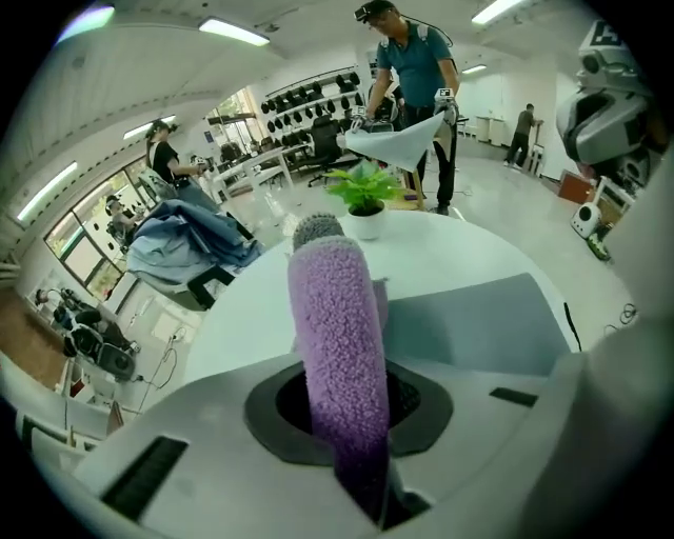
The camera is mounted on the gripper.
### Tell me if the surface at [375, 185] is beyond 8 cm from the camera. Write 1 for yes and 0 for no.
1

